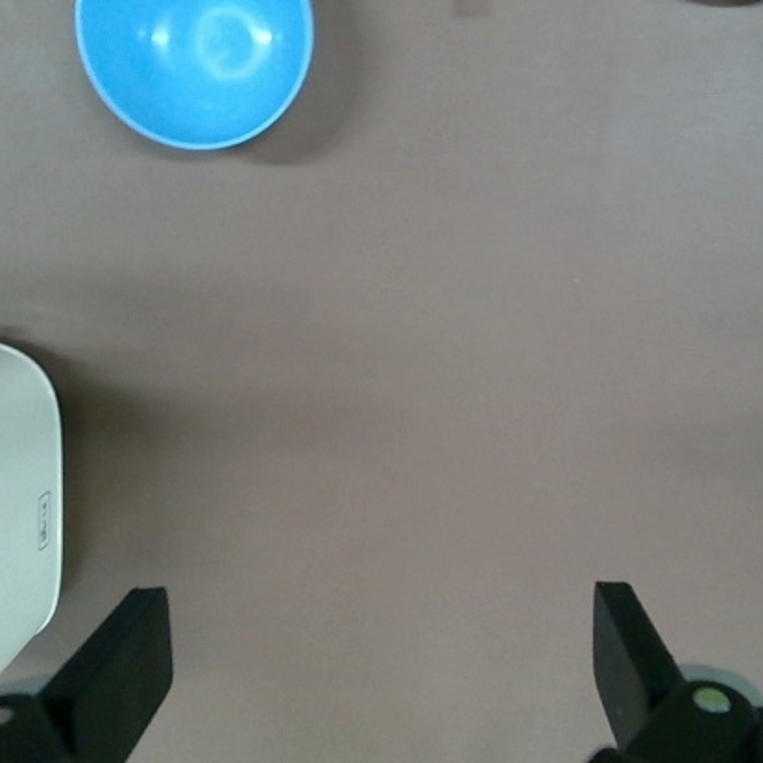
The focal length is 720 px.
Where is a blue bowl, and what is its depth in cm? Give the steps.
Pixel: (196, 24)
Edge pixels: (74, 25), (313, 25)
Span in the image = 313 - 74 = 239 px
Physical span: about 13.7 cm
Distance from the camera = focal length * physical span / span in the image = 720 * 13.7 / 239 = 41.3 cm
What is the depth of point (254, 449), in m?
0.518
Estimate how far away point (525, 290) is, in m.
0.496
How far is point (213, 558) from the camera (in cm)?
53.6
